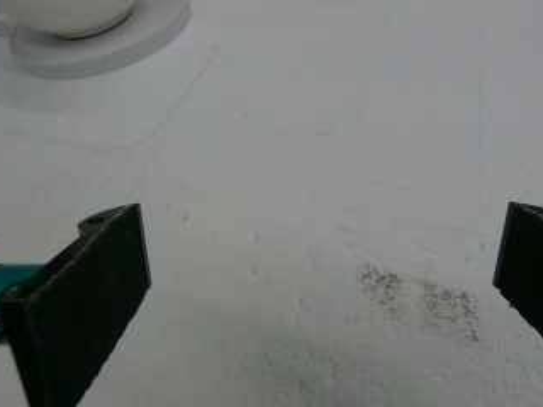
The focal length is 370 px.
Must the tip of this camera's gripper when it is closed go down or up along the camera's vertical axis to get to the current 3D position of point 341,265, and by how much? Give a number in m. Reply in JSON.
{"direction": "down", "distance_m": 0.023}

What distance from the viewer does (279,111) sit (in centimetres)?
24.8

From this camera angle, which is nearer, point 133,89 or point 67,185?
point 67,185

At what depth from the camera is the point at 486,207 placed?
180mm

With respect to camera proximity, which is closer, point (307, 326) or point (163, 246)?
point (307, 326)

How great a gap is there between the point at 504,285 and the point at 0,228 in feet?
0.828

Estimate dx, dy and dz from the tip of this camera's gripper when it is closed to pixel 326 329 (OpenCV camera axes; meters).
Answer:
(0.012, 0.047, 0.043)

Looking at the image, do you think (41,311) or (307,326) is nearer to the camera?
(41,311)

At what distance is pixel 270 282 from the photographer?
17.3 centimetres

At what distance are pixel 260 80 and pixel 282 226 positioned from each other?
0.431ft

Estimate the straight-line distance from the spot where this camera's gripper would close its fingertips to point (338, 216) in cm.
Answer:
8.0

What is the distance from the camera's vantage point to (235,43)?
310mm

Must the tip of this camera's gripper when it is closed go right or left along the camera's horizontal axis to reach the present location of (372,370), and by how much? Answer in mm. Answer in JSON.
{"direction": "right", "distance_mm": 28}

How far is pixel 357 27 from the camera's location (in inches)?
11.74

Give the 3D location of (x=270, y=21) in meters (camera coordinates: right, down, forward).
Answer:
(-0.001, -0.161, 0.325)

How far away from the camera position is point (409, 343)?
0.482 feet

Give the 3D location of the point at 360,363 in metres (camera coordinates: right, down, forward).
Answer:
(0.035, 0.064, 0.145)

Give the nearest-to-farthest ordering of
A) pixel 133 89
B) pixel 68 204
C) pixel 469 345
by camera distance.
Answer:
pixel 469 345, pixel 68 204, pixel 133 89

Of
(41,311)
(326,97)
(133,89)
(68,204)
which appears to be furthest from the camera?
(133,89)

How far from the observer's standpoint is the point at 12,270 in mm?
77

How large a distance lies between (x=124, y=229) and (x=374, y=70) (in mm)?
229

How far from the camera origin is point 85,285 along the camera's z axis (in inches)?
2.72

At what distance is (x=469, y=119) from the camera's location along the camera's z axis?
0.713 feet

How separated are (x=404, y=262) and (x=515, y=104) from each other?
0.134 metres

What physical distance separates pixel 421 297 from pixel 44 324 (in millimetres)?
143

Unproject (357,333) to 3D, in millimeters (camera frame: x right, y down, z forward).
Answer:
(36, 54, 153)

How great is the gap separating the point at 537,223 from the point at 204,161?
18.2 cm
